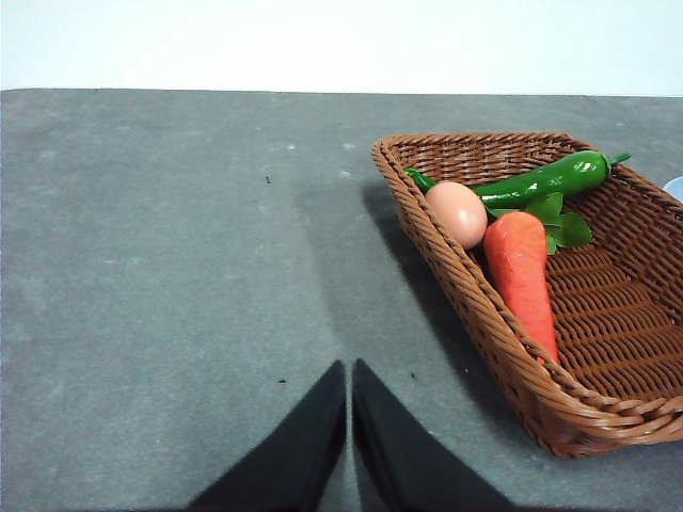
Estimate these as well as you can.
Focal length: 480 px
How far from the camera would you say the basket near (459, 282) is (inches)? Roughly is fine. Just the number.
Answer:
10
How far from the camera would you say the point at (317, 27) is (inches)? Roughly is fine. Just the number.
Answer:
27
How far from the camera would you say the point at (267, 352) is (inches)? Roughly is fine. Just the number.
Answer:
11
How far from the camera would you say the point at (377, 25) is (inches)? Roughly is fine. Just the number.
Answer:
27
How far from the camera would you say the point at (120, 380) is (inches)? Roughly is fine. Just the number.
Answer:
11
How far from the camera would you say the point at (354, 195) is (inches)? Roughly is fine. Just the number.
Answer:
18
